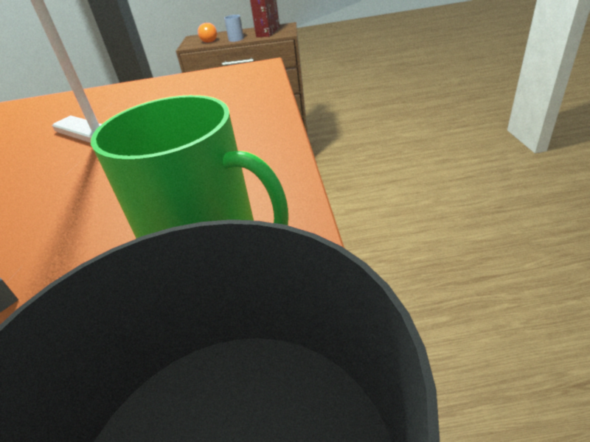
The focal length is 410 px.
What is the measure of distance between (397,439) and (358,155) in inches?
80.17

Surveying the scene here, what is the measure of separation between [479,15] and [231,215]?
14.387 ft

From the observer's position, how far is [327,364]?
0.238 m

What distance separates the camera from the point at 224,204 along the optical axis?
26.5 cm

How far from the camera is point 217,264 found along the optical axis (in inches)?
8.63

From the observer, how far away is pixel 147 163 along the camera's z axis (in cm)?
22.8

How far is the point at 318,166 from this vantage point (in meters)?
2.115

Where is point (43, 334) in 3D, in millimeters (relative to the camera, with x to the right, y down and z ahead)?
(-111, 50, 183)

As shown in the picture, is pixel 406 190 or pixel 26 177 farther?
pixel 406 190

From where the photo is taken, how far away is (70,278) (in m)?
0.187

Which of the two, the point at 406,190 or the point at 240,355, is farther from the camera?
the point at 406,190

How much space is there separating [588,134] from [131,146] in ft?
7.856

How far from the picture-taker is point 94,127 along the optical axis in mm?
509

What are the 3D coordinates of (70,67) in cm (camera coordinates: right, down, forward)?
(-25.3, -17.3, 46.5)

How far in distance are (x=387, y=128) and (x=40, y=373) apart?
2.326m

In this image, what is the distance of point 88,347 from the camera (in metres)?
0.205

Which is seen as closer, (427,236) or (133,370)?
(133,370)
